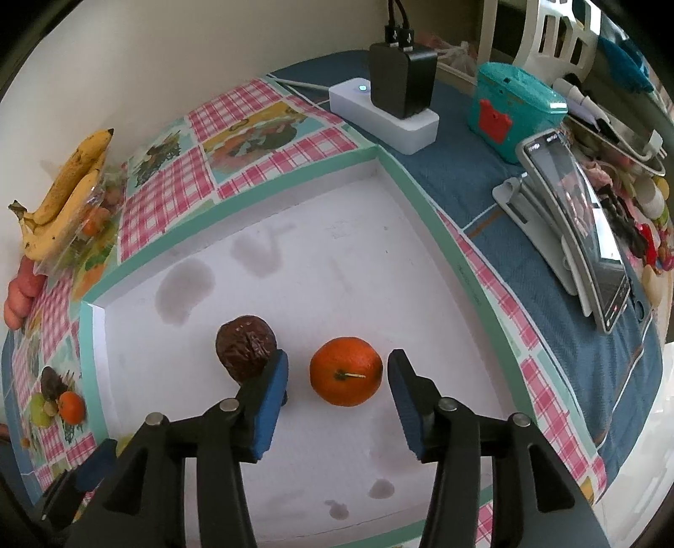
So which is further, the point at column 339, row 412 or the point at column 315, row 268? The point at column 315, row 268 is more distant.
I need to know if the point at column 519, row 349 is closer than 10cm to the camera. no
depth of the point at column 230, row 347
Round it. About 13cm.
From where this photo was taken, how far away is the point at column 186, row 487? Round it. 12cm.
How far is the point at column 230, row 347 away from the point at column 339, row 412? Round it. Roughly 7cm.
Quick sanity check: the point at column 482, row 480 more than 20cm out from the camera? no
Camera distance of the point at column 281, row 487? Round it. Its depth is about 12cm.
